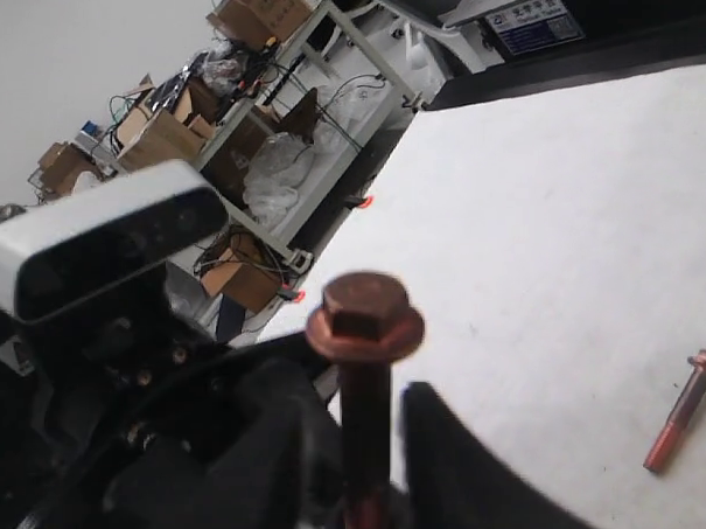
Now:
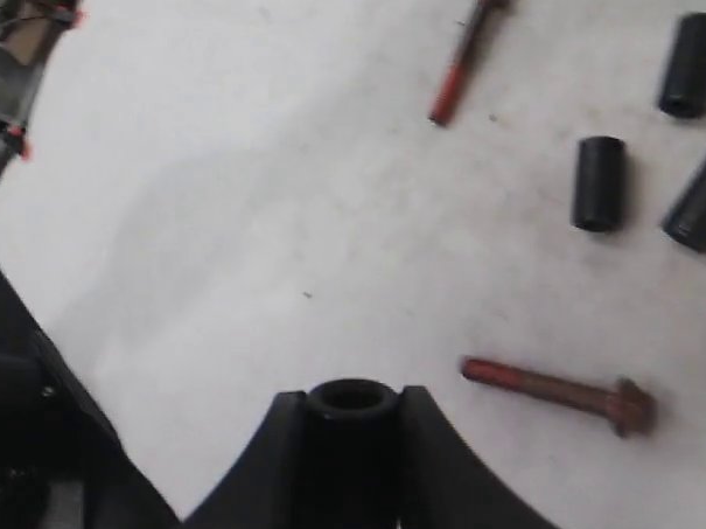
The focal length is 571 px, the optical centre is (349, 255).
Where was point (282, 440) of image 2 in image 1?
on the gripper
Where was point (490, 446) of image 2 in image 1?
out of view
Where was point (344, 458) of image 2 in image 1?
moved
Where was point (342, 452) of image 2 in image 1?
moved
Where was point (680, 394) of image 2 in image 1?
out of view
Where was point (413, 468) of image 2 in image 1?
on the gripper
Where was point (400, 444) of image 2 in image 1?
on the gripper
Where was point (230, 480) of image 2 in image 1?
on the gripper
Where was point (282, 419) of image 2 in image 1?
on the gripper
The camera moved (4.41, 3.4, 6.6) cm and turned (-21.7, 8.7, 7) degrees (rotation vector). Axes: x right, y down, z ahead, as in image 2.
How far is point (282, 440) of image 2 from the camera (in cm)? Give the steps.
Match in image 1: it moves with the camera, so can't triangulate
Estimated depth: about 9.3 cm
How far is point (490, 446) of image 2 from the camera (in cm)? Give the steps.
Match in image 1: out of view, so can't triangulate
Estimated depth: about 21.2 cm
